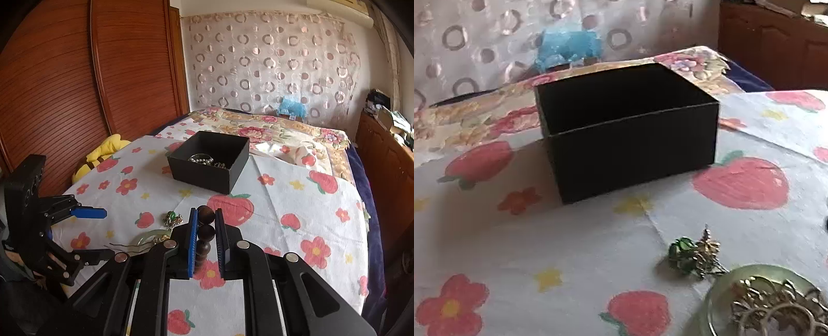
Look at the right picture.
Q1. Please verify whether the lens is less than 20 inches from the green-stone brooch located at (x=691, y=254). Reply YES or NO.
A1. YES.

Q2. Along the viewing direction, how far away is point (x=668, y=335)?
A2. Approx. 6 inches.

Q3. From the camera, how far is the metal hair comb located at (x=790, y=298)?
A3. Approx. 6 inches.

Q4. Now determine: point (x=452, y=84) or point (x=542, y=236), which is farther from the camera?
A4. Point (x=452, y=84).

Q5. How far is point (x=826, y=75) from where the picture was taken?
A5. Approx. 57 inches.

